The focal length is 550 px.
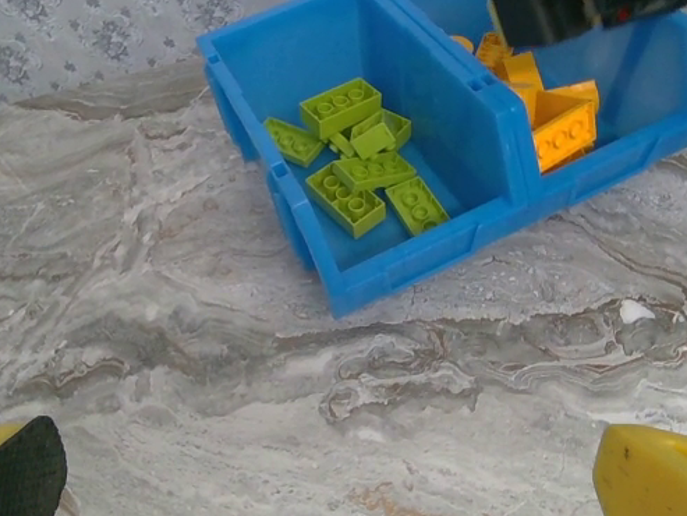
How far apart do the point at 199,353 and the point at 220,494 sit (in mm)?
101

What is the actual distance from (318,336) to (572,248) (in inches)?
7.94

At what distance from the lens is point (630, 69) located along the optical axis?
0.429 m

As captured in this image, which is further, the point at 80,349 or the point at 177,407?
the point at 80,349

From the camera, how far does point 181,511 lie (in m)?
0.341

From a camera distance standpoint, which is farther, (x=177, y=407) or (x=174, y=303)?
(x=174, y=303)

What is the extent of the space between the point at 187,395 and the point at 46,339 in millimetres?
133

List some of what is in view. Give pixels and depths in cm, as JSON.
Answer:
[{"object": "tray", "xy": [420, 262], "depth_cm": 37.7}]

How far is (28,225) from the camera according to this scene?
48.9 centimetres

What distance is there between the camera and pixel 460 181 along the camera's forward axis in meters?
0.431

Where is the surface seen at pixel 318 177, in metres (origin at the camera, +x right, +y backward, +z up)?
(-0.021, -0.451, 0.066)

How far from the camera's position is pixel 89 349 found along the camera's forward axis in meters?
0.411

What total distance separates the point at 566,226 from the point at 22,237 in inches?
18.38

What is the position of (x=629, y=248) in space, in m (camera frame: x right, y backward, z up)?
(0.212, -0.415, 0.007)

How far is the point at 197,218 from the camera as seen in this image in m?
0.472

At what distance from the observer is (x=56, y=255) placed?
18.31 inches

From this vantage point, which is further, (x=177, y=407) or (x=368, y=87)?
(x=368, y=87)

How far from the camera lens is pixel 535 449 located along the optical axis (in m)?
0.343
